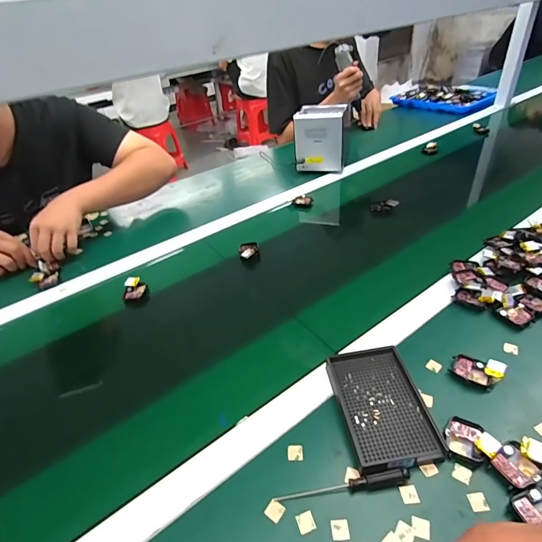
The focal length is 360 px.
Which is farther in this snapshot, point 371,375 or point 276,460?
point 371,375

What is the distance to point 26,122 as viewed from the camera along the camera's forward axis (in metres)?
0.797

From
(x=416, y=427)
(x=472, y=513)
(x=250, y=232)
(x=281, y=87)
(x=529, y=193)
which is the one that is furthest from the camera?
(x=281, y=87)

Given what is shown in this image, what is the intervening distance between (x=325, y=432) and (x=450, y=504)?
132 millimetres

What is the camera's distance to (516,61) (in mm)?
1210

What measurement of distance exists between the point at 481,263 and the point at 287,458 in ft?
1.455

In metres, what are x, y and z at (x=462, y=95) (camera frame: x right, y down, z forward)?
(0.733, -0.671, 1.388)

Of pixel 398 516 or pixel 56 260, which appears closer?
pixel 398 516

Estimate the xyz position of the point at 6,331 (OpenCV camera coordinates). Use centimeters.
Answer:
(-42.7, 9.8, 58.4)

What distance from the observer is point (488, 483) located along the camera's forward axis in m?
0.350

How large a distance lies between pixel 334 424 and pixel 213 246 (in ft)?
1.442

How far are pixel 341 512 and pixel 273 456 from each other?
8.3 cm

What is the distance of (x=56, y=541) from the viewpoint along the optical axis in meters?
0.339

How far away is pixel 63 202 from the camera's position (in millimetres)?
736

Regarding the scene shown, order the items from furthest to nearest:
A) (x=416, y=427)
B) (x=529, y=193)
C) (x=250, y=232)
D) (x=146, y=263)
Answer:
(x=529, y=193)
(x=250, y=232)
(x=146, y=263)
(x=416, y=427)

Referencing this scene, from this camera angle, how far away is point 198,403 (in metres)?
0.431

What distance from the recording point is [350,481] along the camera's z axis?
0.356 metres

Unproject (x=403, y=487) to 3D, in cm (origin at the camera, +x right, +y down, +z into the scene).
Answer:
(13.0, 21.3, 35.6)

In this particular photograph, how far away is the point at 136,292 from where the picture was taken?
0.628 m

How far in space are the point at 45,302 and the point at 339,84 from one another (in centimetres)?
100.3

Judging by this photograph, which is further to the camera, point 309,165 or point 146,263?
point 309,165

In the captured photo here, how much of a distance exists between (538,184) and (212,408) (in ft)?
3.446

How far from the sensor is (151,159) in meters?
0.850
